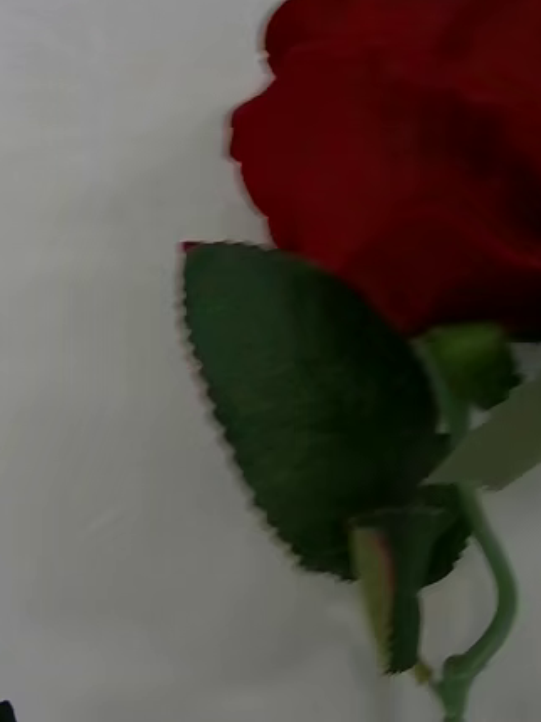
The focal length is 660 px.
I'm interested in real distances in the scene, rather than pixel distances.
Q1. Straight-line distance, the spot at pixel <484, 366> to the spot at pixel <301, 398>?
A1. 2.9 cm

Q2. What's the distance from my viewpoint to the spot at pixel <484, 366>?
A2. 9.9 cm

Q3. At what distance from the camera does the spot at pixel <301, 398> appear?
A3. 10.3 cm

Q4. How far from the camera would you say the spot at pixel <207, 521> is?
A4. 15.4 cm

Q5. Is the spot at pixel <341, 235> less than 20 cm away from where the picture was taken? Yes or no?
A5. yes

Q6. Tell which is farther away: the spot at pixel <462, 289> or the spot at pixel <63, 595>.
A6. the spot at pixel <63, 595>

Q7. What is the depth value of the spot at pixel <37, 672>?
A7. 15.0 cm

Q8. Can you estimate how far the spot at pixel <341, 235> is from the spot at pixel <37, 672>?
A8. 12.0 cm

